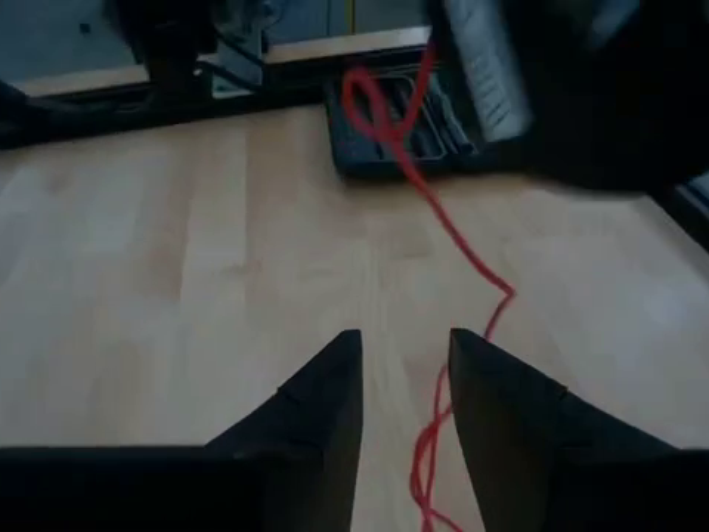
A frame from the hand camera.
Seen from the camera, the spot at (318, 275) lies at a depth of 31.8 cm.
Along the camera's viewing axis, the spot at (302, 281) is 31.4 cm out.
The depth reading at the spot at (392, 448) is 23.0 cm.
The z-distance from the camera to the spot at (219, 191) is 39.5 cm.
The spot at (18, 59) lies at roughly 281.1 cm from the camera.
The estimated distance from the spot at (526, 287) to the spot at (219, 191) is 25.0 cm.
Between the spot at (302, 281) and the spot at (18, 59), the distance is 338.8 cm.
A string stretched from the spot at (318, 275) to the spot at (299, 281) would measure 1.3 cm.
